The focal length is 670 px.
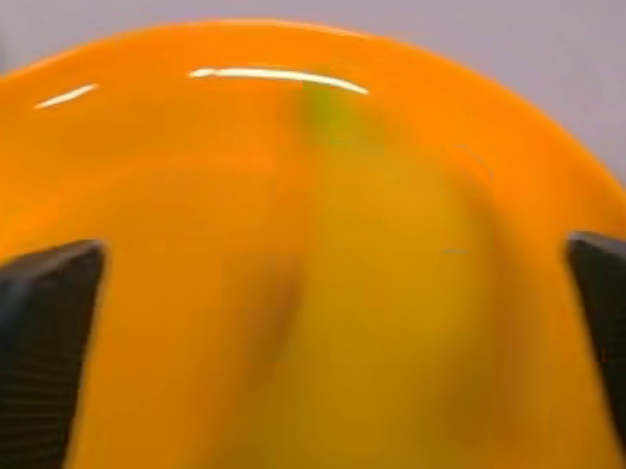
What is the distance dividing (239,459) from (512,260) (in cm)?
6.9

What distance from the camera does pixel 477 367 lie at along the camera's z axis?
0.132 meters

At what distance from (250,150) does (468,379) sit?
0.081m

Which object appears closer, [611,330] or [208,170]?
[611,330]

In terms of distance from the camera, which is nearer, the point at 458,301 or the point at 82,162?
the point at 458,301

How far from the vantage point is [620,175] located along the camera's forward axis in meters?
0.161

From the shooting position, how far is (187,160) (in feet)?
0.574

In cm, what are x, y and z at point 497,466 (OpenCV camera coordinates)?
(3.2, 4.0, 11.8)

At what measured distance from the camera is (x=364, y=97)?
6.81 inches

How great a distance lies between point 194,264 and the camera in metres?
0.155

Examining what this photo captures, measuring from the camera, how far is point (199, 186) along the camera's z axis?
0.556 feet

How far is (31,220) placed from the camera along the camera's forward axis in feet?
0.547

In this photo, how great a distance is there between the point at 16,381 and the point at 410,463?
78 mm

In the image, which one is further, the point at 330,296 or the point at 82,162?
the point at 82,162

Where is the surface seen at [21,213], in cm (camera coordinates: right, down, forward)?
(-7.5, -0.6, 16.8)

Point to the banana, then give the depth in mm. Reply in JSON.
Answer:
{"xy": [378, 330], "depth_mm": 140}

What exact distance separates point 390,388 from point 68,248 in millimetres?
68

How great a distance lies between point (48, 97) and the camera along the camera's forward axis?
17.7 cm
